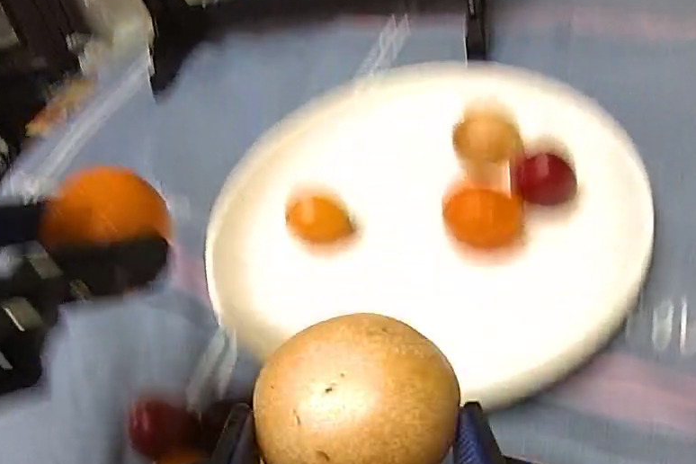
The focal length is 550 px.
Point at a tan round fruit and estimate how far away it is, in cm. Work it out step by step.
Location: (355, 399)
Edge pixels: (256, 435), (458, 385)
Span in pixels = √((458 − 256)² + (435 − 385)²) = 208 px
Physical span ≈ 4.4 cm
Distance from the camera = focal length × physical span ÷ span in pixels = 550 × 4.4 ÷ 208 = 11.6 cm
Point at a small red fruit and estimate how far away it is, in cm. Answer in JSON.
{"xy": [545, 180], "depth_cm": 28.9}
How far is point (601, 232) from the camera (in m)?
0.28
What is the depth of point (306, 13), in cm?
51.8
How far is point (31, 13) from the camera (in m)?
1.25
